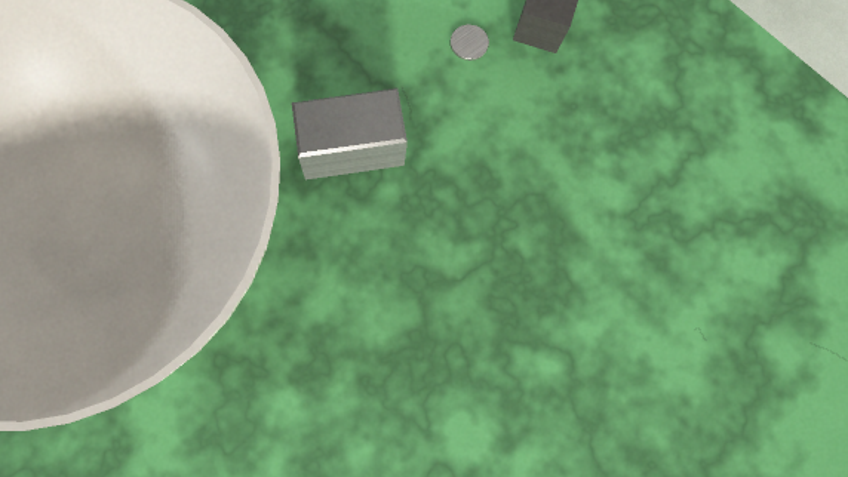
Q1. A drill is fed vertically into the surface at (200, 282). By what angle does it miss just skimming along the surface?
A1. 50°.

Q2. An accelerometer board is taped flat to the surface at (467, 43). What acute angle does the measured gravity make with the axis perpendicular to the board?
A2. 0°.

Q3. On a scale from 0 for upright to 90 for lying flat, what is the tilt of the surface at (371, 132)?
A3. 90°.

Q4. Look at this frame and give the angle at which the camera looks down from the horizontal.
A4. 76°.

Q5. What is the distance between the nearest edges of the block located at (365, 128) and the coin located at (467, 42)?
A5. 2 inches.

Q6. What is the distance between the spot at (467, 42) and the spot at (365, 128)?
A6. 3 inches.

